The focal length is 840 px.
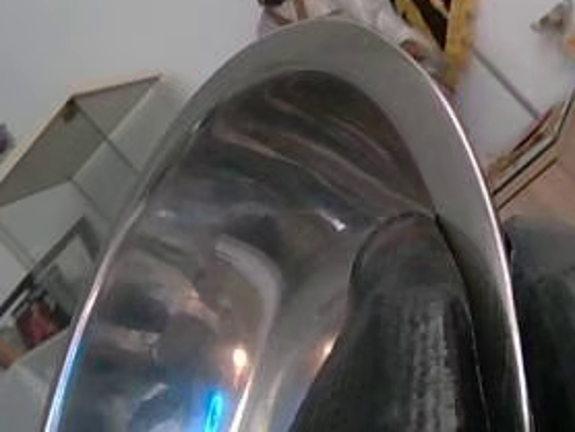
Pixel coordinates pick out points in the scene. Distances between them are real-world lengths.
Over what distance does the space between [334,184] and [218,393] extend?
0.066 meters

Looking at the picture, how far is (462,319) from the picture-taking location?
0.071m

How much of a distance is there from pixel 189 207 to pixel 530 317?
136 millimetres

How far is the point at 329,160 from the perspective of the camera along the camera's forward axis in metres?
0.162

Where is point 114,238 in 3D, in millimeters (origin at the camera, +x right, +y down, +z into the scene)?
(-42, 5, 212)

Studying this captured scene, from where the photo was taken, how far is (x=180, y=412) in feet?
0.676

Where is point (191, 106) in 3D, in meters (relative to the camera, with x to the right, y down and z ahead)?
(-0.021, -0.025, 0.193)

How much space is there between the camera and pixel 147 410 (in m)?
0.209

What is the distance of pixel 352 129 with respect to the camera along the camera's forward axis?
5.63 inches

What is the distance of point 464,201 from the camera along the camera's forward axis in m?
0.089

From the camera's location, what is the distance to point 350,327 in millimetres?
73

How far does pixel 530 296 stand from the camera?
0.242 feet

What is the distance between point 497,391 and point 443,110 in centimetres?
4.0

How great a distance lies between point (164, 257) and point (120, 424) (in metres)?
0.042

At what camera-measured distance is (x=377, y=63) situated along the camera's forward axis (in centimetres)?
12.1

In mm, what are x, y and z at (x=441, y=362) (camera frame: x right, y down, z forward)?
(12, 12, 66)
